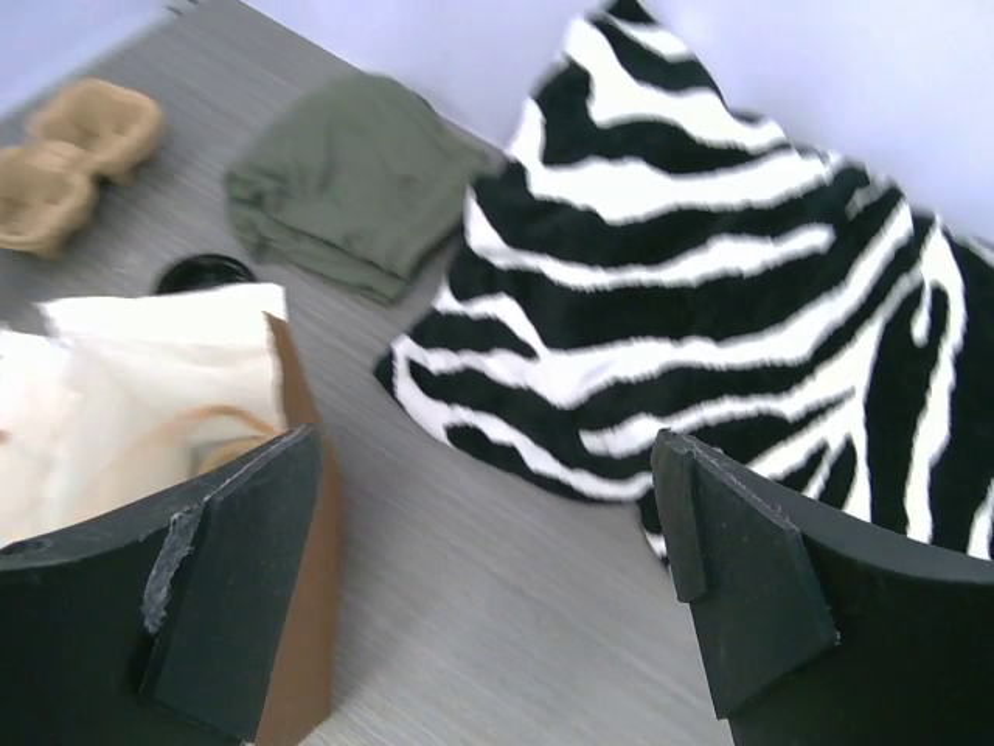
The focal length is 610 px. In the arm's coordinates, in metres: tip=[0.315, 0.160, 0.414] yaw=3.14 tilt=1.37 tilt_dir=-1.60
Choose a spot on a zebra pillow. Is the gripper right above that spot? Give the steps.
Zebra pillow: pixel (674, 268)
Going straight down, the gripper lands at: (429, 624)
Error right in the image: about 0.158 m
Error up in the image: about 0.221 m
Image right, in the arm's axes = (cos(yaw), sin(yaw)) = (cos(3.14), sin(3.14)) = (-1.000, 0.002)
Image up, in the arm's axes = (-sin(yaw), cos(yaw)) = (-0.002, -1.000)
Move = error right * image right + error up * image up = 0.158 * (-1.000, 0.002) + 0.221 * (-0.002, -1.000) = (-0.158, -0.221) m
Target = tip + move = (0.315, 0.160) + (-0.158, -0.221) = (0.157, -0.061) m
Length of the move = sqrt((-0.158)^2 + (-0.221)^2) = 0.272 m
Lined up (within 0.02 m)? 0.272 >= 0.02, so no
